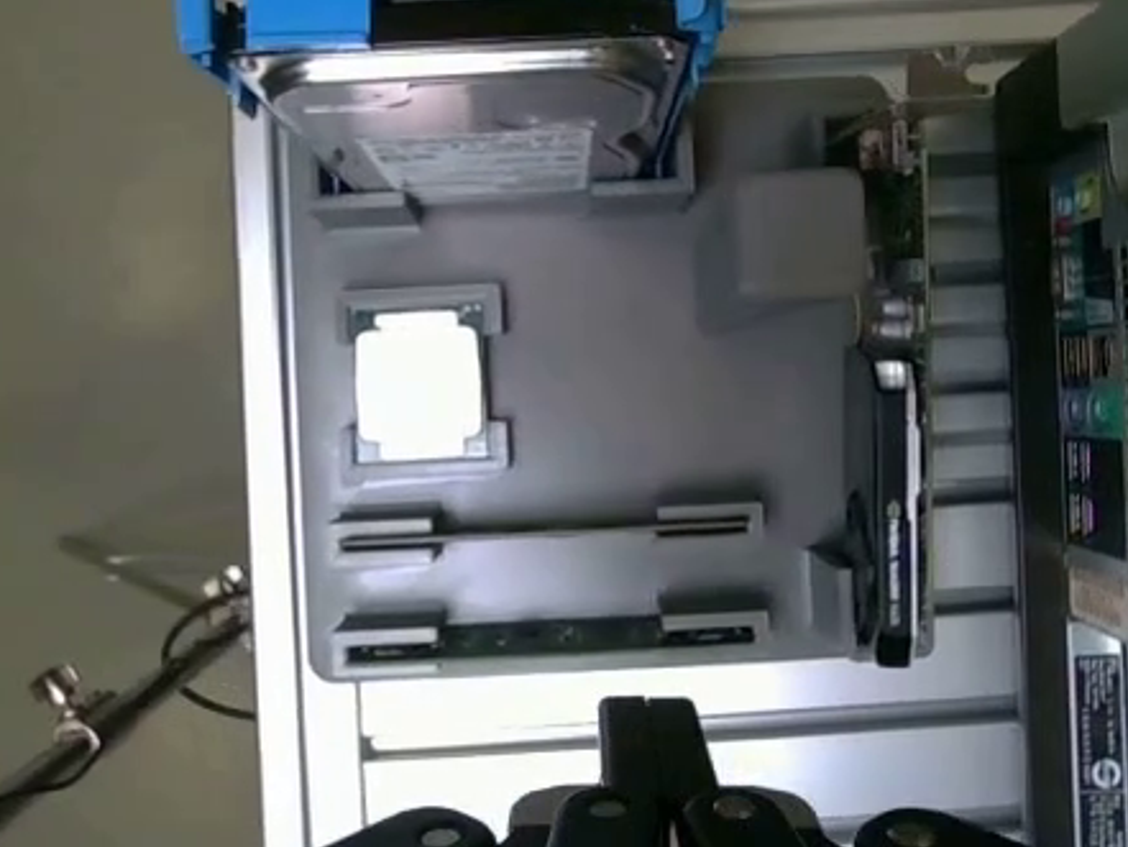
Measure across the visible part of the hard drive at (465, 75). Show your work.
Real span ~ 10.9 cm
Endpoints: (224, 81), (700, 71)
Apparent span = sqrt((700 - 224)**2 + (81 - 71)**2) = 476 px
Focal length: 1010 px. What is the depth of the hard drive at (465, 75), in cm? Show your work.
Depth = focal length * real span / apparent span = 1010 * 10.9 / 476 = 23.1 cm
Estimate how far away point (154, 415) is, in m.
1.222
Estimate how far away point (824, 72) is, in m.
0.371
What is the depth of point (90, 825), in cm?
121.1
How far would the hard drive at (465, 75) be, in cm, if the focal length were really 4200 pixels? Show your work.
Depth = focal length * real span / apparent span = 4200 * 10.9 / 476 = 96.2 cm
